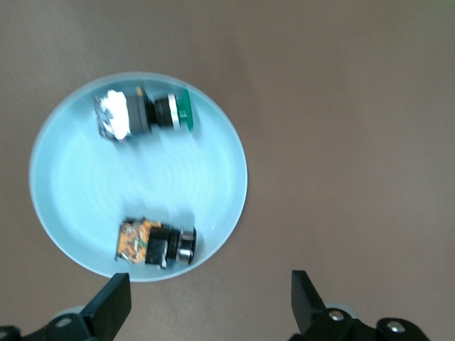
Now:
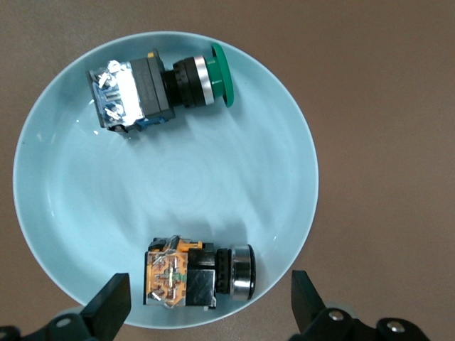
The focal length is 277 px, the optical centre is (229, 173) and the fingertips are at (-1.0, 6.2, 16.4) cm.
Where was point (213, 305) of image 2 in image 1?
[164, 265]
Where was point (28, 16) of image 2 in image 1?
[53, 49]
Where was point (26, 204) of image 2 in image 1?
[38, 184]
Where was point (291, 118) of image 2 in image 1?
[233, 143]
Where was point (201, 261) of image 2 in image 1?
[158, 235]
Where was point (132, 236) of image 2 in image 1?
[110, 214]
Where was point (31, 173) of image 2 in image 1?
[44, 162]
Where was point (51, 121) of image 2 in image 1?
[62, 127]
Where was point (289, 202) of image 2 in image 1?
[227, 200]
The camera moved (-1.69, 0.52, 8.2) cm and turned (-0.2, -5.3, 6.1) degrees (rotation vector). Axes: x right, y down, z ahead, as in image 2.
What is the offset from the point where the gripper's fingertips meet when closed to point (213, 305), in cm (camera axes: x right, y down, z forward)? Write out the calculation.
In image 1: (164, 265)
Lens distortion: small
Without the rotation = (164, 265) rotated by (0.2, 5.3, -6.1) degrees = (200, 267)
Parallax in y = 267 - 305 = -38 px
Pixels from centre = 267 - 173 = 94 px
Depth = (focal length * move down - pixels from centre * move ahead) / parallax = (277 * 0.52 - 94 * 8.2) / (-38) = (144.04 - 770.8) / (-38) = -626.76 / (-38) = 16.5 cm
Right of the camera = (x - centre x) * depth / focal length = (213 - 229) * 16.5 / 277 = -1.0 cm
Down from the camera = (y - centre y) * depth / focal length = (305 - 173) * 16.5 / 277 = 7.9 cm
From the fingertips = (right, down, depth) - fingertips = (-1.0, 7.9, 16.5) - (-1.0, 6.2, 16.4) = (0.0, 1.7, 0.1) cm
Between the fingers? maybe
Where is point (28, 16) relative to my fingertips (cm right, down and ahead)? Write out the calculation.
In image 1: (53, 49)
Lens distortion: small
Without the rotation = (53, 49) rotated by (0.2, 5.3, -6.1) degrees = (76, 72)
Parallax in y = 72 - 16 = 56 px
Pixels from centre = 72 - 173 = -101 px
Depth = (focal length * move down - pixels from centre * move ahead) / parallax = (277 * 0.52 - (-101) * 8.2) / 56 = (144.04 - (-828.2)) / 56 = 972.24 / 56 = 17.4 cm
Right of the camera: about -12.8 cm
Down from the camera: about -10.0 cm
From the fingertips = (right, down, depth) - fingertips = (-12.8, -10.0, 17.4) - (-1.0, 6.2, 16.4) = (-11.8, -16.2, 1.0) cm
Between the fingers? no
